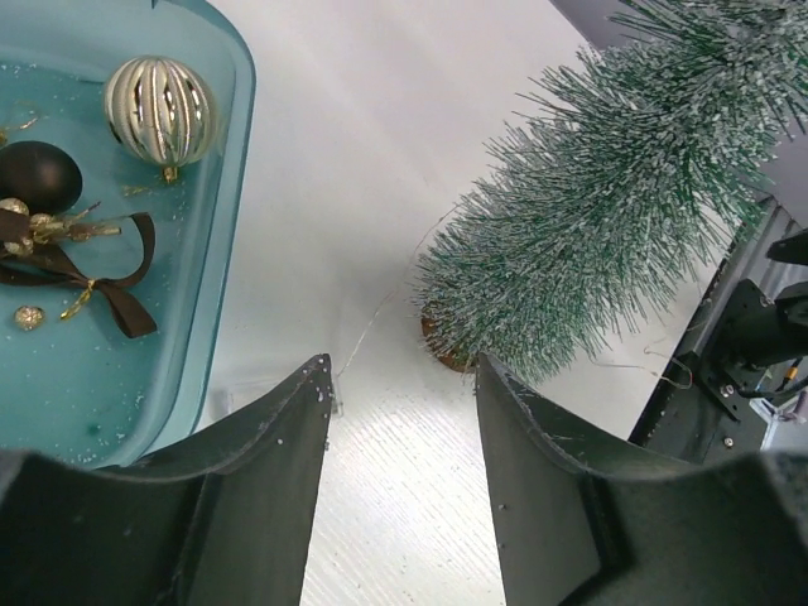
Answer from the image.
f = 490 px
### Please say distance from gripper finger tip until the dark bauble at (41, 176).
Distance is 292 millimetres.

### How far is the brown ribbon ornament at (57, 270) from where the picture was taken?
I'd say 309 millimetres.

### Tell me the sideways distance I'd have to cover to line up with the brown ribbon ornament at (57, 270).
For the brown ribbon ornament at (57, 270): 220 millimetres left.

